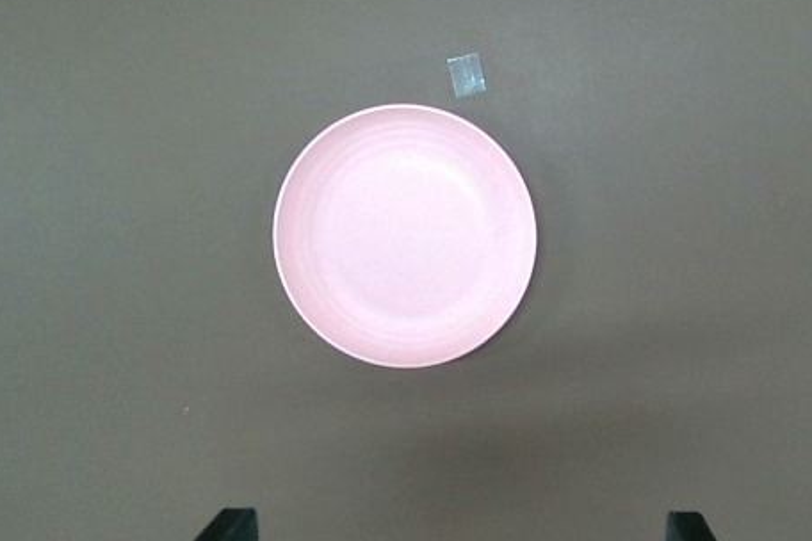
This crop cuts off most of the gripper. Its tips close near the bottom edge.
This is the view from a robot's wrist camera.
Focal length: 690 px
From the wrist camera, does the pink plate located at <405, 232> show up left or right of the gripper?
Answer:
left
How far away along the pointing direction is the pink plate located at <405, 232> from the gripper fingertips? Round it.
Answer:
37 centimetres
